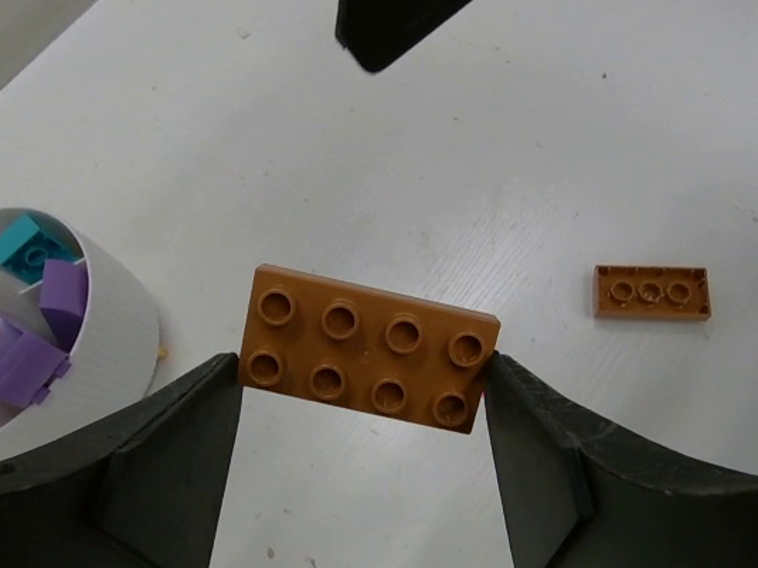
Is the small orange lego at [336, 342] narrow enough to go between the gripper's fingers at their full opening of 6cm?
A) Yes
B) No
A

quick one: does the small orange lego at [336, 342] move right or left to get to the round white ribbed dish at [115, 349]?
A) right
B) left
B

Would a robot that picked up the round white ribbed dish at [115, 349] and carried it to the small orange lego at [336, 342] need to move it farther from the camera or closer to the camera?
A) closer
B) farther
A

